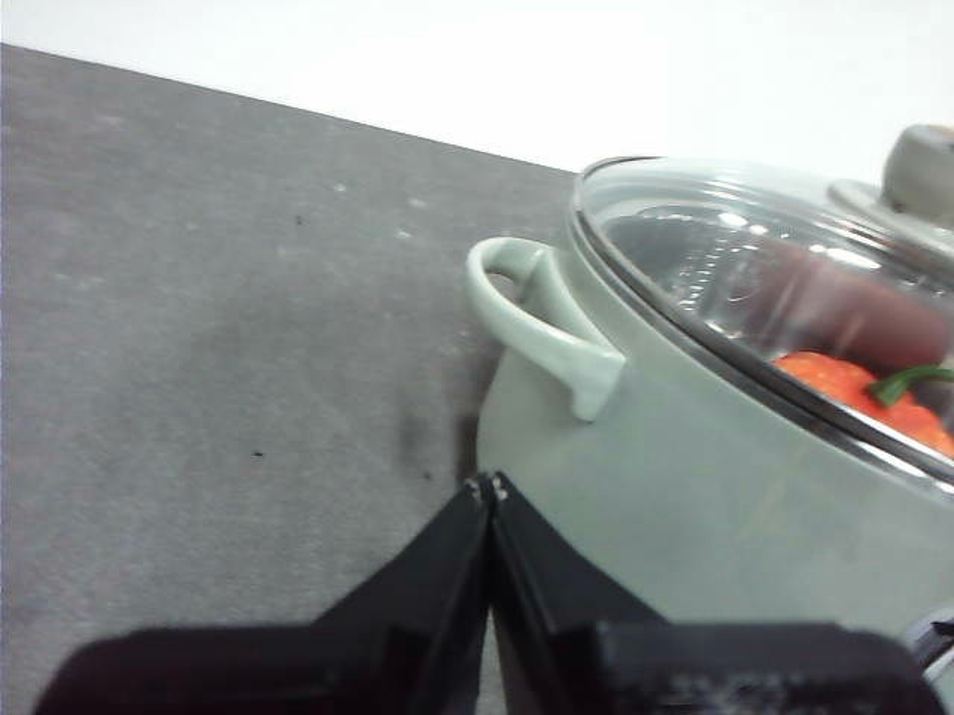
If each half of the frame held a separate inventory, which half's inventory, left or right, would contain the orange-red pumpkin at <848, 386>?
Right.
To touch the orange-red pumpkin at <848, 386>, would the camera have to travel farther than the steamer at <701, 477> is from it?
Yes.
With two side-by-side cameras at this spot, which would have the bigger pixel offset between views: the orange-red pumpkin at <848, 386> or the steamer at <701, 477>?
The steamer.
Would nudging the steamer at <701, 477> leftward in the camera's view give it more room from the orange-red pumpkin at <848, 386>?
Yes.
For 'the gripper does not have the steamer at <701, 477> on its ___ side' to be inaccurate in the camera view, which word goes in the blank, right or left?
Right.
